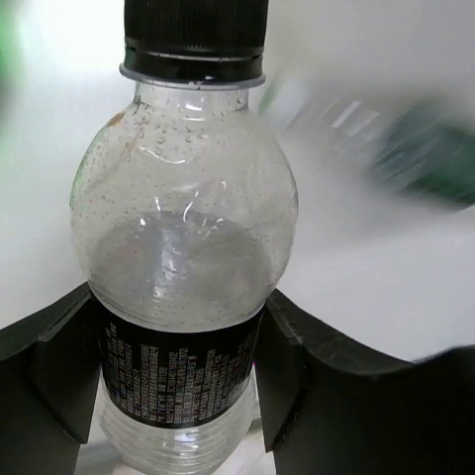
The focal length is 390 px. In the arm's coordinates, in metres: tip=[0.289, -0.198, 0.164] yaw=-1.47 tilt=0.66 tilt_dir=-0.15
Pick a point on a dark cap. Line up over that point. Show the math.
Dark cap: at (199, 42)
Going straight down, the gripper lands at: (179, 284)
Error right in the picture ≈ -0.004 m
Error up in the picture ≈ 0.072 m
Picture right, in the arm's axes = (cos(yaw), sin(yaw)) = (cos(-1.47), sin(-1.47)) = (0.101, -0.995)
Picture up, in the arm's axes = (-sin(yaw), cos(yaw)) = (0.995, 0.101)
Move = error right · picture right + error up · picture up = -0.004 · (0.101, -0.995) + 0.072 · (0.995, 0.101) = (0.071, 0.011) m
New position = tip + move = (0.289, -0.198) + (0.071, 0.011) = (0.360, -0.187) m
Length of the move = √(0.071² + 0.011²) = 0.072 m
Lined up before moving (within 0.02 m)? 0.072 ≥ 0.02, so no
